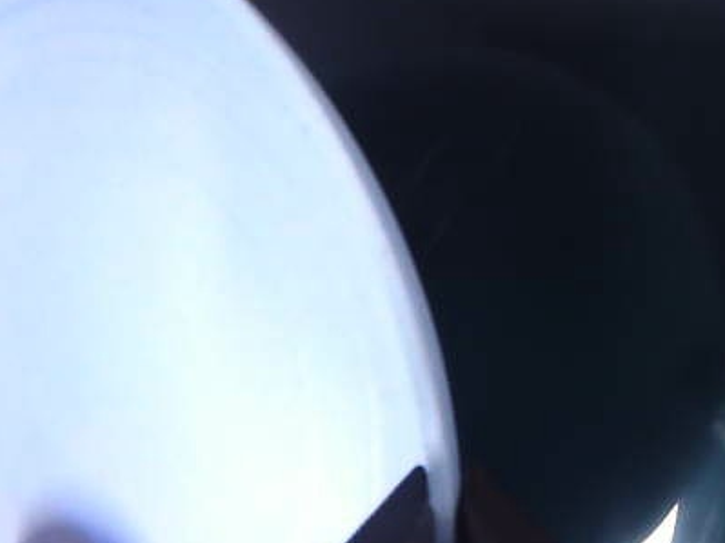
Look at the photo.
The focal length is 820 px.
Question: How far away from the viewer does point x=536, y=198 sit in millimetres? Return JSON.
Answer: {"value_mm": 177}

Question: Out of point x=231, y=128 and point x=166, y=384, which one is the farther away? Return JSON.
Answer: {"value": "point x=166, y=384"}

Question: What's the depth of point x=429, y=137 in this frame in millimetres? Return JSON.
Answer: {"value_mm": 189}

